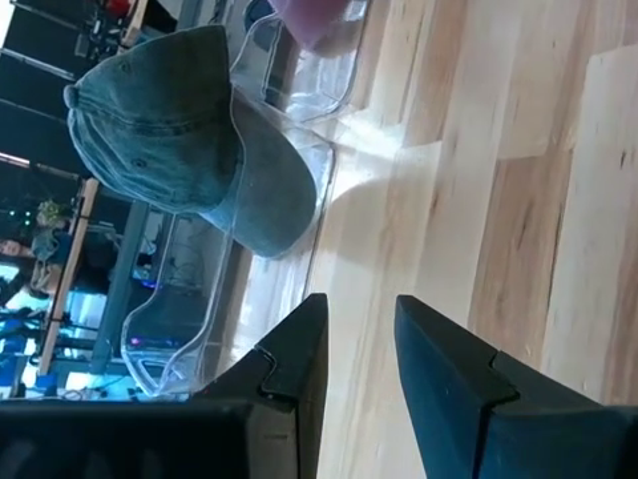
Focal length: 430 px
Relative to the camera, is pixel x=493, y=161 farther off than pixel x=344, y=319?
No.
Pixel x=457, y=451 or pixel x=504, y=27, which one's closer?
Pixel x=457, y=451.
Is pixel x=475, y=445 nearer the camera than pixel x=459, y=202, or is it the reverse?
Pixel x=475, y=445.
